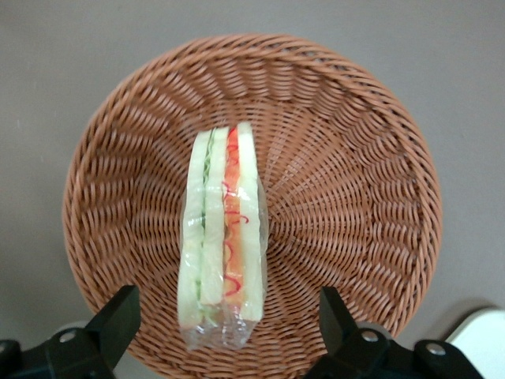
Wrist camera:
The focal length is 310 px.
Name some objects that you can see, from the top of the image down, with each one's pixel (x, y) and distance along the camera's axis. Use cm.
brown wicker basket: [349, 177]; 26.8 cm
wrapped sandwich: [222, 289]; 17.0 cm
white plastic object: [480, 337]; 30.5 cm

